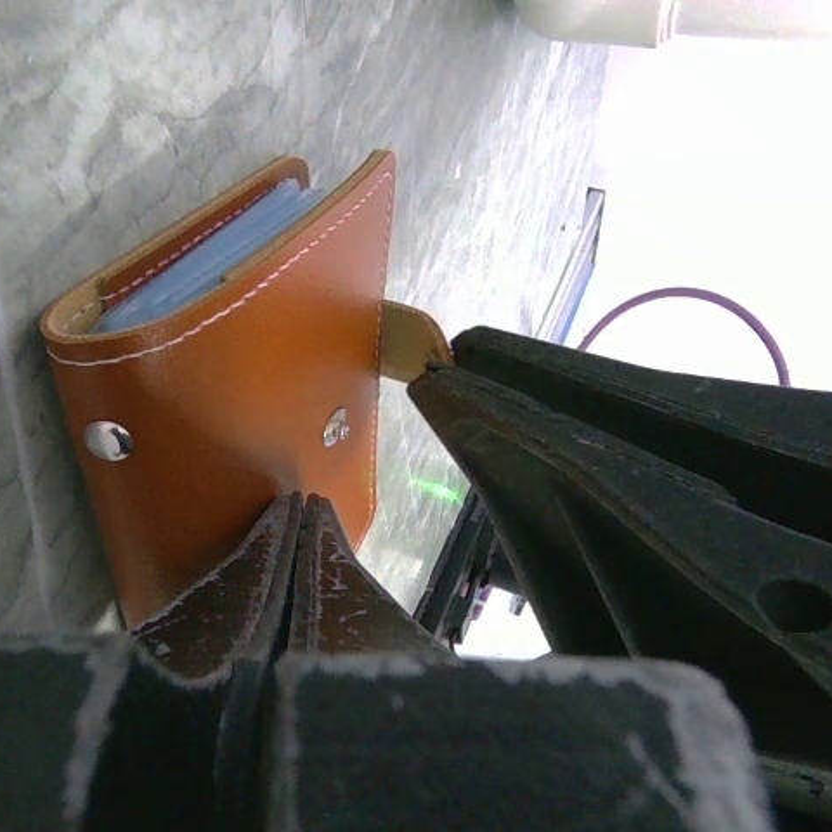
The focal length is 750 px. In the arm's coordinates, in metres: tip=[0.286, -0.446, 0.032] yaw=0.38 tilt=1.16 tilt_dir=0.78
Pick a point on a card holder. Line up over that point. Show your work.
Card holder: at (215, 397)
Going straight down, the gripper lands at: (303, 508)
Gap right in the picture ≈ -0.025 m
Gap up in the picture ≈ 0.037 m
Picture right, in the arm's axes = (cos(yaw), sin(yaw)) = (cos(0.38), sin(0.38)) = (0.929, 0.371)
Picture up, in the arm's axes = (-sin(yaw), cos(yaw)) = (-0.371, 0.929)
Move = gap right * picture right + gap up * picture up = -0.025 * (0.929, 0.371) + 0.037 * (-0.371, 0.929) = (-0.037, 0.025) m
New position = tip + move = (0.286, -0.446) + (-0.037, 0.025) = (0.249, -0.421) m
Distance to move = sqrt((-0.037)^2 + 0.025^2) = 0.045 m
Lined up to begin with (within 0.02 m)? 0.045 >= 0.02, so no
